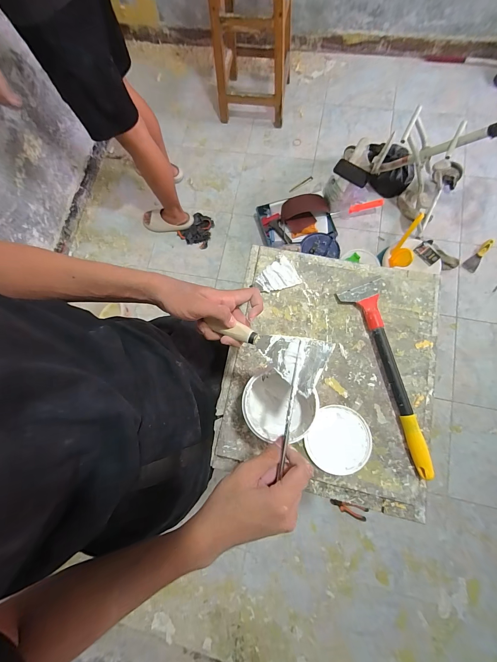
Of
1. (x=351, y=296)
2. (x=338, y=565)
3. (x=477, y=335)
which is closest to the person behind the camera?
(x=351, y=296)

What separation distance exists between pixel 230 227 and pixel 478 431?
5.317ft

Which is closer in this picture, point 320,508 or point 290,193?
point 320,508

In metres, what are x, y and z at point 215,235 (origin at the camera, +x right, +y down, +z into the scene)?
(-0.192, -0.553, 1.562)

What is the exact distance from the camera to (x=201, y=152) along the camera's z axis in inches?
68.06

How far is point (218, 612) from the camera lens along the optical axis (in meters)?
1.211

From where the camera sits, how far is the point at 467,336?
137.3cm

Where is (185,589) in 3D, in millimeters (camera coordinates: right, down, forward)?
(-281, 1152, 1229)

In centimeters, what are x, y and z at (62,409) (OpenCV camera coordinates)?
(-16.0, 6.7, 23.3)

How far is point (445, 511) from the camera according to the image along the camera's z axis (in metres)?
1.225

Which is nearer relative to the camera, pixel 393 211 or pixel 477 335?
pixel 477 335

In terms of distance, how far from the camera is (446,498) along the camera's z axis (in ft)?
4.048

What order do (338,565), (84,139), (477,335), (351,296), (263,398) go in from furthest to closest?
(84,139)
(477,335)
(338,565)
(351,296)
(263,398)

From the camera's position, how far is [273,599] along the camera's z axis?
1.196 m

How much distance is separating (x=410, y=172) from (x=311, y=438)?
167.9 cm

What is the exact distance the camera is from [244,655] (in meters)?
1.159

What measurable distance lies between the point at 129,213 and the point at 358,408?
164.3cm

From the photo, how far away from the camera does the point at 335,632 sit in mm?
1147

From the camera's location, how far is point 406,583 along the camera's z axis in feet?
3.790

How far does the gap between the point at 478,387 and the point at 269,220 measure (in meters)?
1.336

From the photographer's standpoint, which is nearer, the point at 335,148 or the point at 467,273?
the point at 467,273

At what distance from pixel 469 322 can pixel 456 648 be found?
1.366m

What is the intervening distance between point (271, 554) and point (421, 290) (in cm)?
129.9
